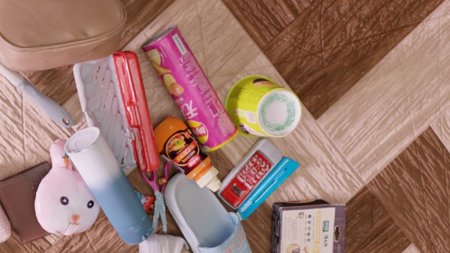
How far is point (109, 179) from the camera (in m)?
1.069
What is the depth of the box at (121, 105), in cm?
110.4
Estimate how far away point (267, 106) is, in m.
1.085
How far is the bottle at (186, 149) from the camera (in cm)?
114.4
